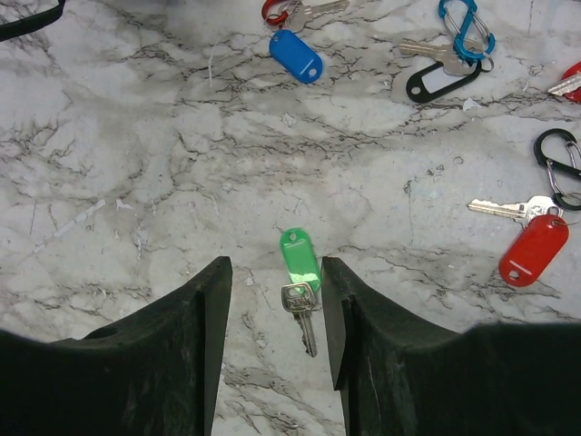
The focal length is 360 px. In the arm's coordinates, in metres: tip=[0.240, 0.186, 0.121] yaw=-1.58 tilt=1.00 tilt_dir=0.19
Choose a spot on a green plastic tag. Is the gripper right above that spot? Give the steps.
Green plastic tag: pixel (297, 250)
Spot straight below the gripper: (325, 258)
Error right in the image ≈ -0.020 m
Error up in the image ≈ 0.006 m
Image right, in the arm's axes = (cos(yaw), sin(yaw)) = (cos(-1.58), sin(-1.58)) = (-0.009, -1.000)
Image up, in the arm's axes = (-sin(yaw), cos(yaw)) = (1.000, -0.009)
Move = error right * image right + error up * image up = -0.020 * (-0.009, -1.000) + 0.006 * (1.000, -0.009) = (0.006, 0.020) m
Goal = tip + move = (0.240, 0.186) + (0.006, 0.020) = (0.246, 0.206) m
Length of the move = sqrt(0.006^2 + 0.020^2) = 0.021 m
Lined up (within 0.02 m)? 0.021 >= 0.02, so no
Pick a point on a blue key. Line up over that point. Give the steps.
Blue key: pixel (287, 47)
Spot straight below the gripper: (325, 258)
Error right in the image ≈ -0.023 m
Error up in the image ≈ 0.154 m
Image right, in the arm's axes = (cos(yaw), sin(yaw)) = (cos(-1.58), sin(-1.58)) = (-0.009, -1.000)
Image up, in the arm's axes = (-sin(yaw), cos(yaw)) = (1.000, -0.009)
Move = error right * image right + error up * image up = -0.023 * (-0.009, -1.000) + 0.154 * (1.000, -0.009) = (0.154, 0.022) m
Goal = tip + move = (0.240, 0.186) + (0.154, 0.022) = (0.394, 0.208) m
Length of the move = sqrt(0.154^2 + 0.022^2) = 0.156 m
Lined up to begin with (within 0.02 m)? 0.156 >= 0.02, so no
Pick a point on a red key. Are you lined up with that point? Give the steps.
Red key: pixel (537, 245)
Spot straight below the gripper: (325, 258)
Error right in the image ≈ 0.131 m
Error up in the image ≈ 0.006 m
Image right, in the arm's axes = (cos(yaw), sin(yaw)) = (cos(-1.58), sin(-1.58)) = (-0.009, -1.000)
Image up, in the arm's axes = (-sin(yaw), cos(yaw)) = (1.000, -0.009)
Move = error right * image right + error up * image up = 0.131 * (-0.009, -1.000) + 0.006 * (1.000, -0.009) = (0.005, -0.131) m
Goal = tip + move = (0.240, 0.186) + (0.005, -0.131) = (0.245, 0.055) m
Length of the move = sqrt(0.005^2 + (-0.131)^2) = 0.131 m
Lined up (within 0.02 m)? 0.131 >= 0.02, so no
